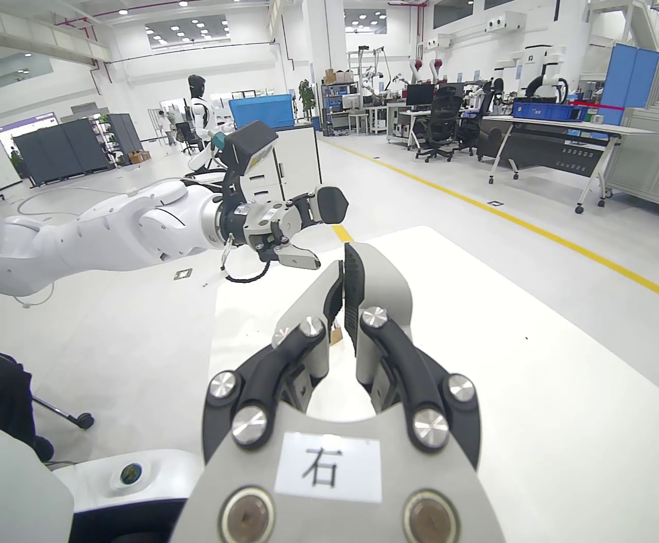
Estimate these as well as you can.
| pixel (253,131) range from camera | 27.0 centimeters. |
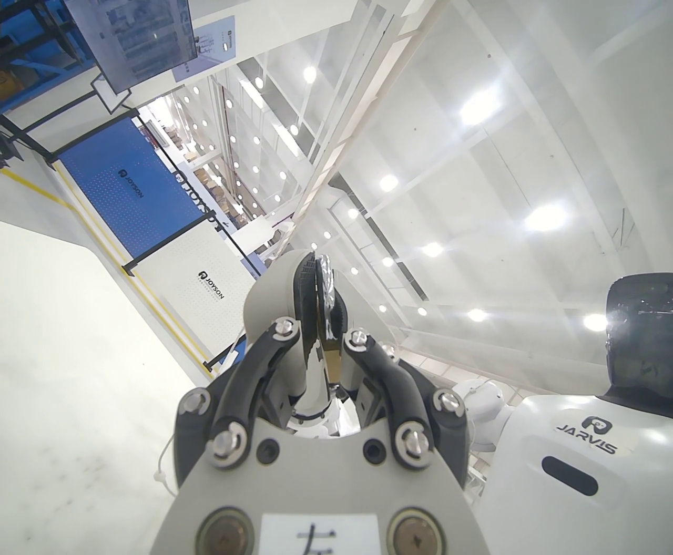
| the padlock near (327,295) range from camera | 14.2 centimeters. |
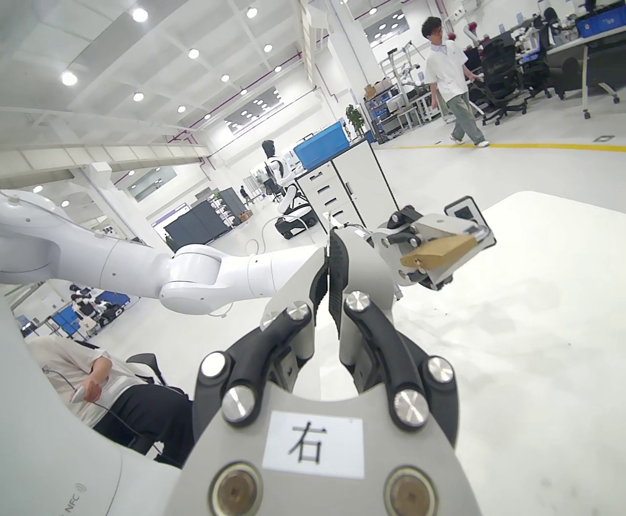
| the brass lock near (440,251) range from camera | 19.5 centimeters. |
